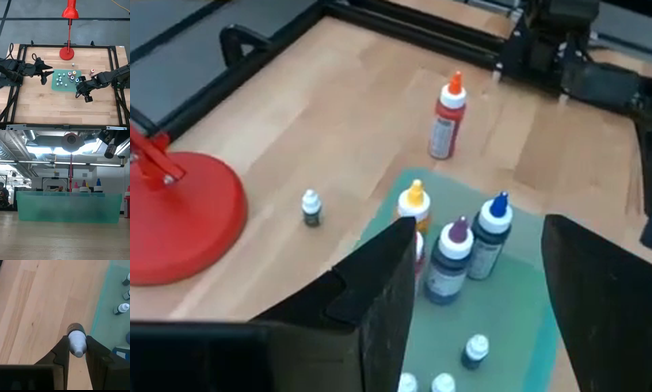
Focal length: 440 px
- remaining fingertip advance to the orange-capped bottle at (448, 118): 39.4 centimeters
